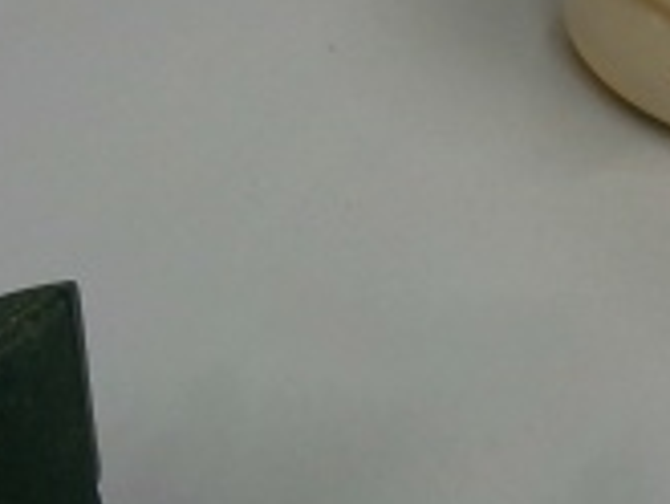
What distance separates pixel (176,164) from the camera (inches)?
8.7
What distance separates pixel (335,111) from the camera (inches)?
9.5
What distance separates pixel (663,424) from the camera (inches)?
7.1
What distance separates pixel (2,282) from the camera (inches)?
7.5
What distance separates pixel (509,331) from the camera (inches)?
7.7
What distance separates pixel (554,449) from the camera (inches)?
6.9
